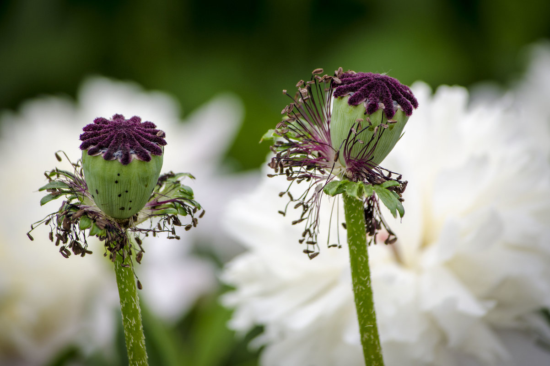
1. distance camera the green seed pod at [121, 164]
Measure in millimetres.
212 millimetres
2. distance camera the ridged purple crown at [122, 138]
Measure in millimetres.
216 millimetres
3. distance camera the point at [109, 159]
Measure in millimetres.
212 millimetres
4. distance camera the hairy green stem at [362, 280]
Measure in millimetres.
224 millimetres
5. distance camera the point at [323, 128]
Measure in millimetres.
242 millimetres
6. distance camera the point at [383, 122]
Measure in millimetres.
218 millimetres
